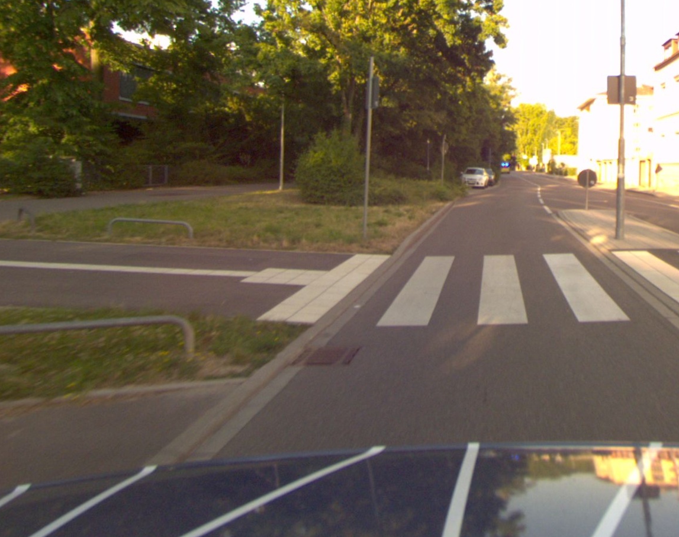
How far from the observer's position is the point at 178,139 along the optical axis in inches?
1242

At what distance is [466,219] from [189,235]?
815 cm

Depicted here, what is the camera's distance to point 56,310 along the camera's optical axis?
7149mm

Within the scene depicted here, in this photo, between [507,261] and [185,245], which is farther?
[185,245]

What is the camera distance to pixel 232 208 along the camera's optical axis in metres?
17.5

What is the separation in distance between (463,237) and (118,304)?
7.31 metres

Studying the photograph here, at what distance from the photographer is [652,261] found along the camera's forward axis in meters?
8.01

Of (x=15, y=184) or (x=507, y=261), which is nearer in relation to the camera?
(x=507, y=261)

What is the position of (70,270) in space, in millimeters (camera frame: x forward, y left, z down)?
(9293, 3736, -81)

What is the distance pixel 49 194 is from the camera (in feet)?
68.4

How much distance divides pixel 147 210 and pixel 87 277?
8615mm

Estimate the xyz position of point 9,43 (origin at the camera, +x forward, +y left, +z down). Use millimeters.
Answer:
(22935, 11980, -8663)

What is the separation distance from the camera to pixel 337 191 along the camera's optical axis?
59.5 feet

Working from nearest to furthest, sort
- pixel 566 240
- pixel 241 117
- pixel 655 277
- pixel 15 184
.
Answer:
pixel 655 277, pixel 566 240, pixel 15 184, pixel 241 117

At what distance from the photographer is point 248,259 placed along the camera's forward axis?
1002cm

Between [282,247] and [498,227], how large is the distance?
19.3 ft

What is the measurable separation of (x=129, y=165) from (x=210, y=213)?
1317 cm

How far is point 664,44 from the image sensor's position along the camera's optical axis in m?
33.8

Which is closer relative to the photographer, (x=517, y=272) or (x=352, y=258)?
(x=517, y=272)

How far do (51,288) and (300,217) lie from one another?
7.42 m

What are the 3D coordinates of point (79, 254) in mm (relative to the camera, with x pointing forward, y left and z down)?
(10684, 4193, -360)

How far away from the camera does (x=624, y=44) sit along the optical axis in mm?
8859

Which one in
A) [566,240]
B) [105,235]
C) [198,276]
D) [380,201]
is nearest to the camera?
[198,276]
